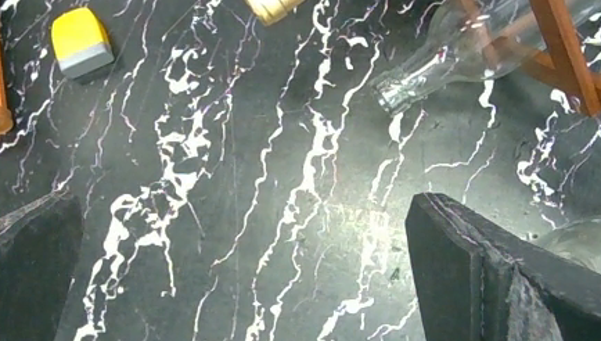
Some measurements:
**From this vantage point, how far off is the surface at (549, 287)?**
86 millimetres

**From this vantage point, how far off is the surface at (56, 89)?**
512 millimetres

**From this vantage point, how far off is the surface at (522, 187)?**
448 millimetres

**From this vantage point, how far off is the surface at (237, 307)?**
454 millimetres

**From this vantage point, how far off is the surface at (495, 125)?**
460 millimetres

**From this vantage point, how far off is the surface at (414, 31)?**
485 millimetres

